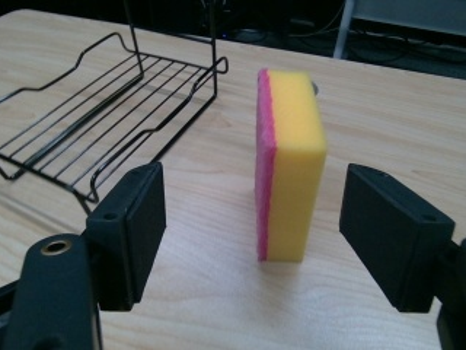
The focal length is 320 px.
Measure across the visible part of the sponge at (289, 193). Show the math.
Real size ≈ 12.0 cm
Opposite edges: (288, 260), (293, 72)
Apparent size = sqrt((293 - 288)^2 + (260 - 72)^2) = 188 px
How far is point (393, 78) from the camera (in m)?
0.373
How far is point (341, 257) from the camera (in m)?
0.222
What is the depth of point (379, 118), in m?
0.323
